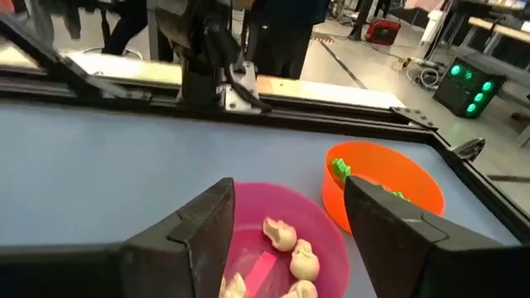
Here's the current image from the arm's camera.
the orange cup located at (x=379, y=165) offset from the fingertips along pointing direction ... 0.192 meters.
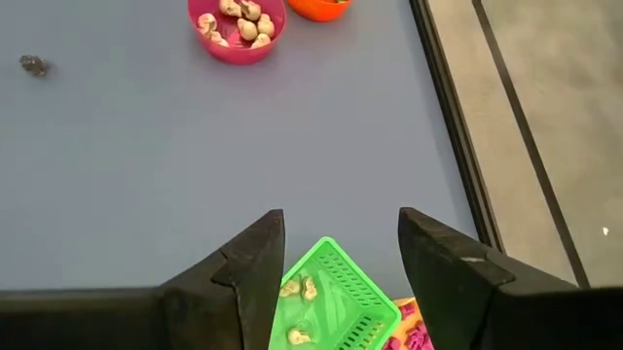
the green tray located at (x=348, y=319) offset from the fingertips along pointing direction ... 0.176 meters.
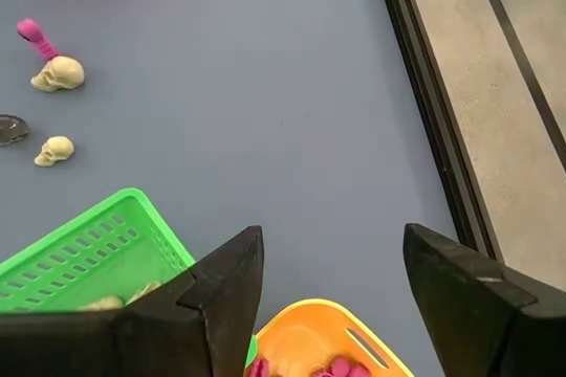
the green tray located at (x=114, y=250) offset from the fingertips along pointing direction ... 0.089 meters.
